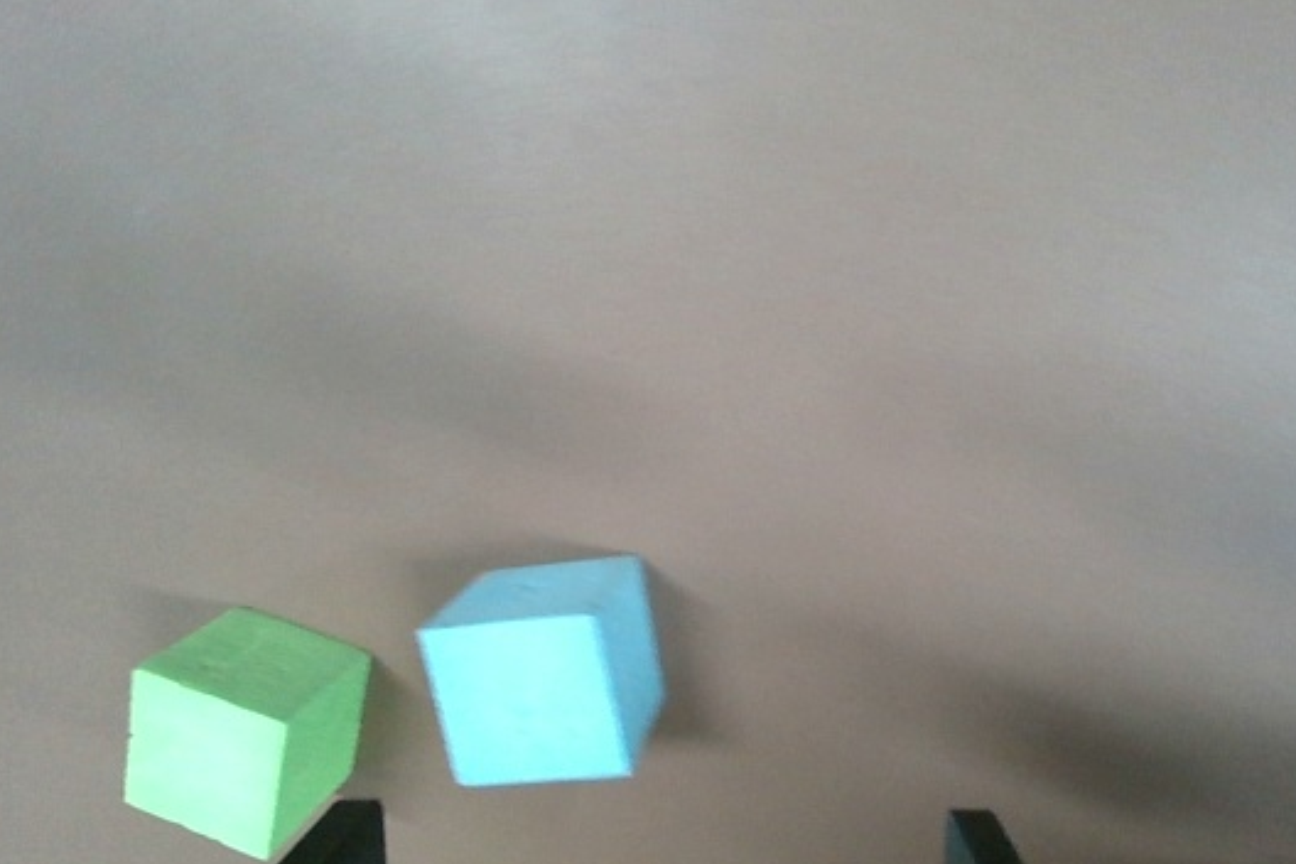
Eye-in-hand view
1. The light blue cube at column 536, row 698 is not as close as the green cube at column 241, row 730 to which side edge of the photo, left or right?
left
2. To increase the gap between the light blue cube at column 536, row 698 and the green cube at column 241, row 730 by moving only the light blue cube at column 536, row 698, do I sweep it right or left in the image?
right
